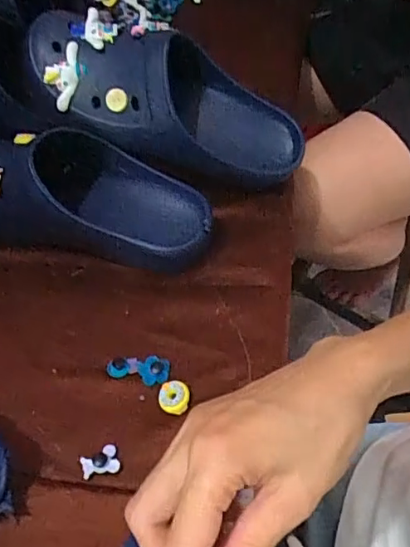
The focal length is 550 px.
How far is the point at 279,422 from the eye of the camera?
23.6 centimetres

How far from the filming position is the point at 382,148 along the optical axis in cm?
71.2

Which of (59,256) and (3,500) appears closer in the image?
(3,500)

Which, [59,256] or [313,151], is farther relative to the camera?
[313,151]

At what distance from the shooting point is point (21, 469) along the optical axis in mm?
396

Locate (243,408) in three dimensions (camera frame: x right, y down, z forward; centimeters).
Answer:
(1.7, 6.1, 24.5)

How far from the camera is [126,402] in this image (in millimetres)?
429

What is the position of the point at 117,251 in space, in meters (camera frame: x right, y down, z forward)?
(-0.083, -0.021, 0.525)

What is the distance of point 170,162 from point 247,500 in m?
0.374

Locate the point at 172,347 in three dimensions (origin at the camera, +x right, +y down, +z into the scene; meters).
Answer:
(-0.027, 0.061, 0.456)

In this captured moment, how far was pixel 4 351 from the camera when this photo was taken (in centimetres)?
47.3

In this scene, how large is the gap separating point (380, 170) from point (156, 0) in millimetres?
472

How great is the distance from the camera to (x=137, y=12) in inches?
34.37

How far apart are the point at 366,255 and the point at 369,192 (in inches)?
4.08

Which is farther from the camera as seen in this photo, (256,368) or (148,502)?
(256,368)

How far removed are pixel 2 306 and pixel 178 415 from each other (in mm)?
199

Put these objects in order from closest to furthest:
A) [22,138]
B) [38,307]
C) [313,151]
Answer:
1. [38,307]
2. [22,138]
3. [313,151]

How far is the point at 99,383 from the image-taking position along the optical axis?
443 mm

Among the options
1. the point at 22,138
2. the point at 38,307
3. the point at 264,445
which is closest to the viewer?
the point at 264,445

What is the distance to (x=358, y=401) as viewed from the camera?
0.806 ft

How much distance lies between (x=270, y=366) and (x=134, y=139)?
255 mm

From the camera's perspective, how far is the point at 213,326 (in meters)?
0.473

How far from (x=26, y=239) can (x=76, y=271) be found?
57 millimetres
